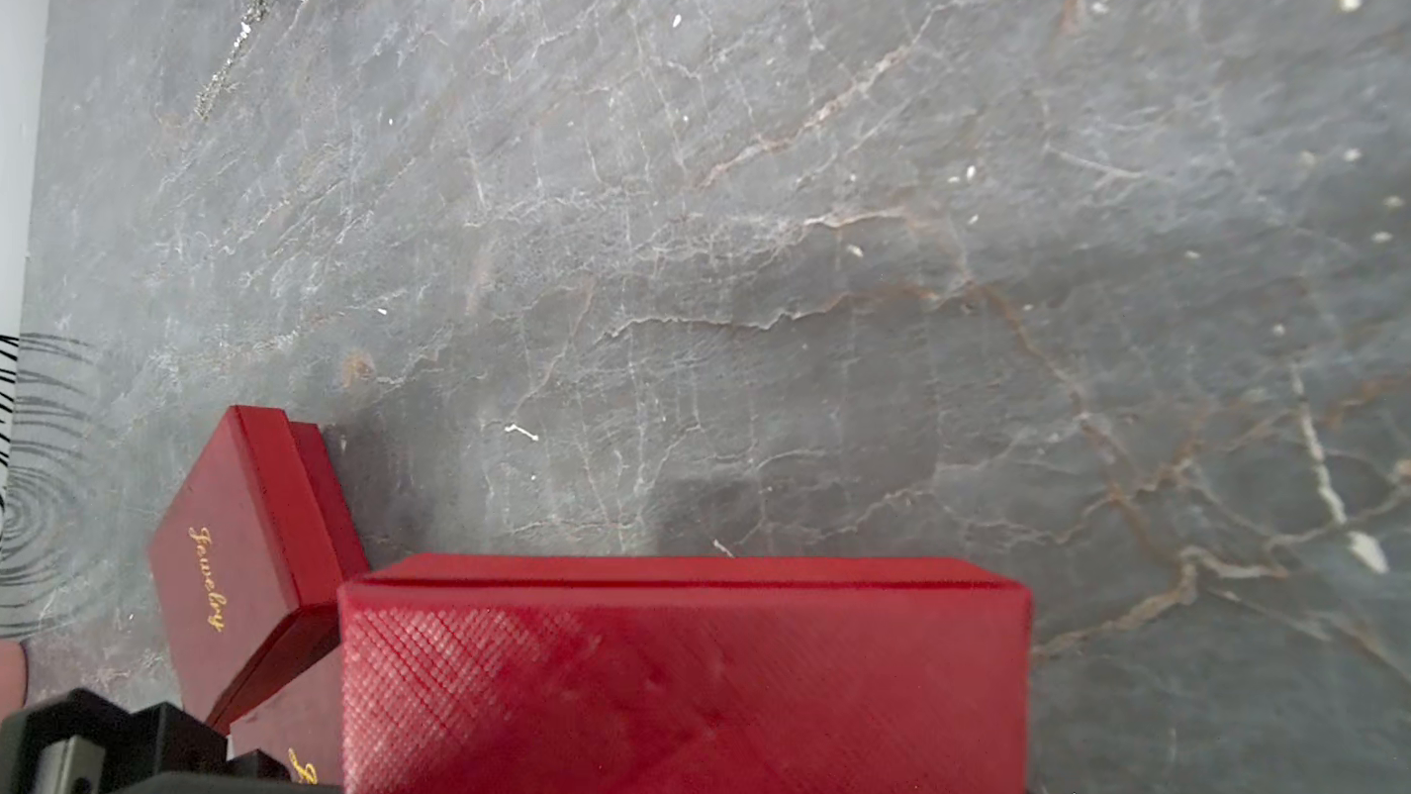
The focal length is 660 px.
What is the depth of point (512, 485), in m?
0.214
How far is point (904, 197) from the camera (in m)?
0.151
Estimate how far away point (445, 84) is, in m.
0.247
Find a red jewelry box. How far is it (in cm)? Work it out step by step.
Position in the image: (684, 772)
Edges: (345, 793), (1023, 793)
Span in the image = 1023 - 345 = 678 px
Real span ≈ 7.9 cm
Distance = focal length · real span / span in the image = 660 · 7.9 / 678 = 7.7 cm
